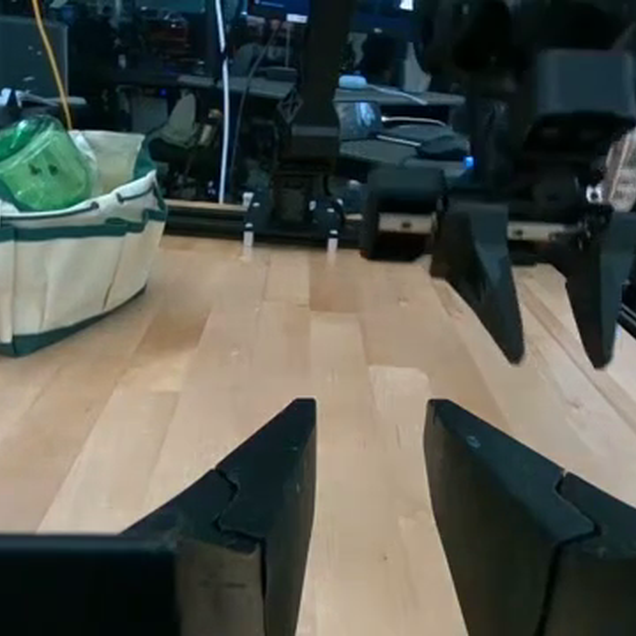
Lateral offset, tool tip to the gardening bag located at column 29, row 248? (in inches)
About 8.5 inches left, I think.
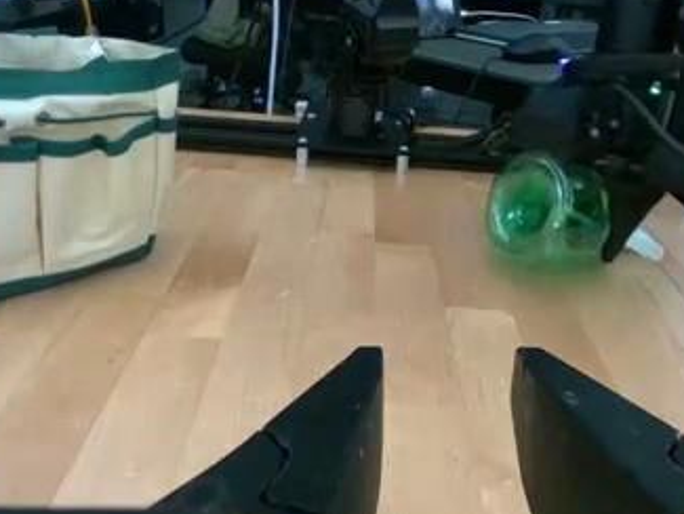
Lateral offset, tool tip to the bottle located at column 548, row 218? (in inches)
About 4.6 inches right, I think.
